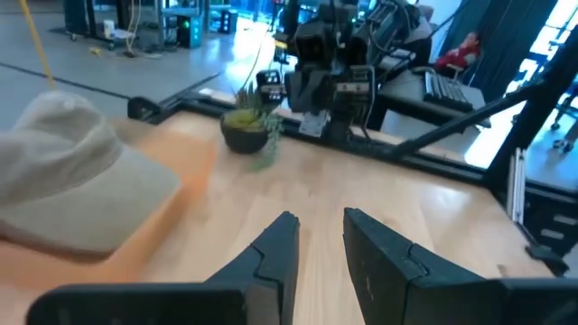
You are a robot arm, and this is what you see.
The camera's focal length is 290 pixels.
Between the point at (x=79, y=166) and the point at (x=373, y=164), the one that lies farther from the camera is the point at (x=373, y=164).
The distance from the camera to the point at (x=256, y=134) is 53 centimetres.
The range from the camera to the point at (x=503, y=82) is 381 centimetres.
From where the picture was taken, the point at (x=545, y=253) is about 47 centimetres away.
